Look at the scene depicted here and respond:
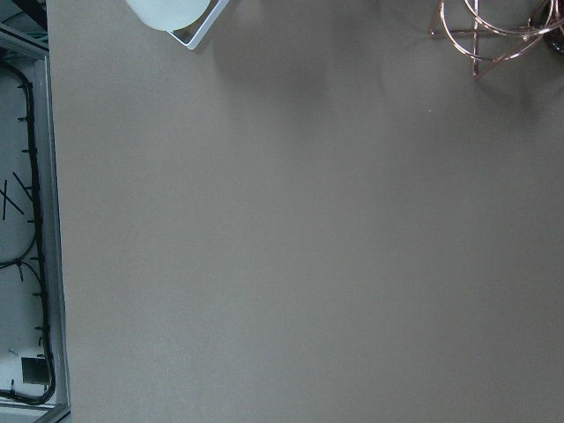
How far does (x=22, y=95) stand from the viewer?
121.5 cm

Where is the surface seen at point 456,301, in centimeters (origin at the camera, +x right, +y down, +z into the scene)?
(16.2, 8.2, 38.0)

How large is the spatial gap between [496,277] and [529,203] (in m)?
0.072

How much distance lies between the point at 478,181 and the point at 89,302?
41.9 centimetres

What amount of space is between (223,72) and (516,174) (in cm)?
28.9

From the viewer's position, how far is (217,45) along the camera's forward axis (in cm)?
40.6

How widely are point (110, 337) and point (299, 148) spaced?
29.2cm

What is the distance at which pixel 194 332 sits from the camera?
433 mm

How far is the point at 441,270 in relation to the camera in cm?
38.0

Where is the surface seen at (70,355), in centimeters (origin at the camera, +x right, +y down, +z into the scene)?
(-24.0, 16.1, 46.3)

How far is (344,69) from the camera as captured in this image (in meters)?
0.383

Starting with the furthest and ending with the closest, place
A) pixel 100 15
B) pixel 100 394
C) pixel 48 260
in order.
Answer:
pixel 48 260, pixel 100 394, pixel 100 15

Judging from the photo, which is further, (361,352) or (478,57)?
(361,352)

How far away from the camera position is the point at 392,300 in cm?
39.1

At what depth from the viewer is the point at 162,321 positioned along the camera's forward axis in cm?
43.9

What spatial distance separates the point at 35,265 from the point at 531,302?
51.53 inches

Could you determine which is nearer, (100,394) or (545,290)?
(545,290)

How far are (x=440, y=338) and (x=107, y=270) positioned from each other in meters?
0.349

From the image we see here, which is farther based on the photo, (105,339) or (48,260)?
(48,260)

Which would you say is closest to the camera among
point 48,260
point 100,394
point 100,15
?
point 100,15

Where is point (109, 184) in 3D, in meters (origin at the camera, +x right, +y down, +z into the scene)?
(-0.185, -0.031, 0.439)

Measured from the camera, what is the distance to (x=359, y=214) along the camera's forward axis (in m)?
0.390

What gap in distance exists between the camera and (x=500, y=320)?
374mm
